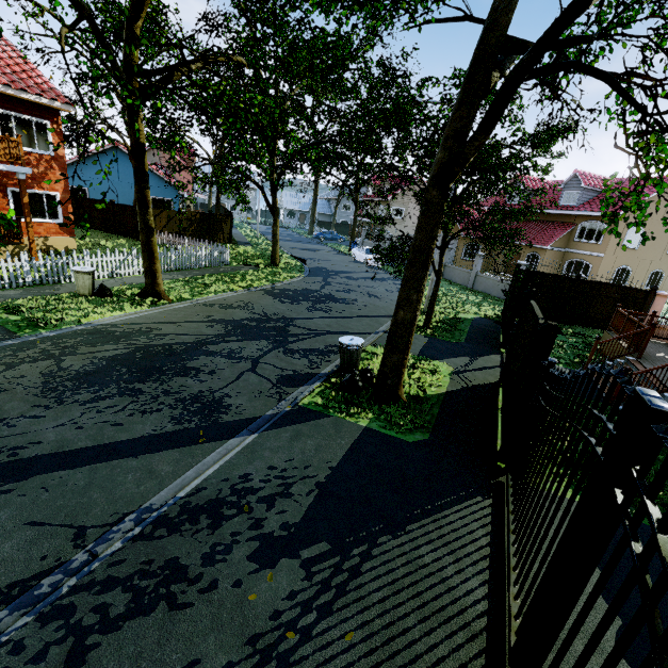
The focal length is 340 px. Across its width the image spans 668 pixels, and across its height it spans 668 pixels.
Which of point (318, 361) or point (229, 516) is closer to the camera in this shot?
point (229, 516)

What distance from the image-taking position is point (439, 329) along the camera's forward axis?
535 inches

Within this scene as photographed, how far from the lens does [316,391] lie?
798cm

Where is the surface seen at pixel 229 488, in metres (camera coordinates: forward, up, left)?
(4.94, -2.25, 1.52)

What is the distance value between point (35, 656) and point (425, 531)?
4.14m

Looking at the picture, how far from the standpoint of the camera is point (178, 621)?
3289mm

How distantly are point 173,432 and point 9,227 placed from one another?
1304 cm

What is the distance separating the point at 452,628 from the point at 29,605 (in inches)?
166

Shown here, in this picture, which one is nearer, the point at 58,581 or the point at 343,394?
the point at 58,581

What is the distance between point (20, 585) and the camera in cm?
350

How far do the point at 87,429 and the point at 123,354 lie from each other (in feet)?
10.2

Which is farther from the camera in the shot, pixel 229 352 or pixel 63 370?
pixel 229 352

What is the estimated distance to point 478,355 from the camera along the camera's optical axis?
37.2 ft

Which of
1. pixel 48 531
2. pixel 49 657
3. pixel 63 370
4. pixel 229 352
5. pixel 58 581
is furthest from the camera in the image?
pixel 229 352

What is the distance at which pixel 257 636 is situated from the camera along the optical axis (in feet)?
10.6

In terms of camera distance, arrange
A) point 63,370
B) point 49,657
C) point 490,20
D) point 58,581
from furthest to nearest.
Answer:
point 63,370
point 490,20
point 58,581
point 49,657

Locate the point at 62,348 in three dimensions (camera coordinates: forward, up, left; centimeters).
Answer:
(832, -37, 659)

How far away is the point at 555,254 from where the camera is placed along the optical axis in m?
28.5

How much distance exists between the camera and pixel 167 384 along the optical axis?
292 inches

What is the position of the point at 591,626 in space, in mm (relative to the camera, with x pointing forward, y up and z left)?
(3607, -3138, -2757)

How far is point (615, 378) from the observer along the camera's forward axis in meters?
2.75

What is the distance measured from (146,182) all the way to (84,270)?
142 inches

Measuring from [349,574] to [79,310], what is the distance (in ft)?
35.9
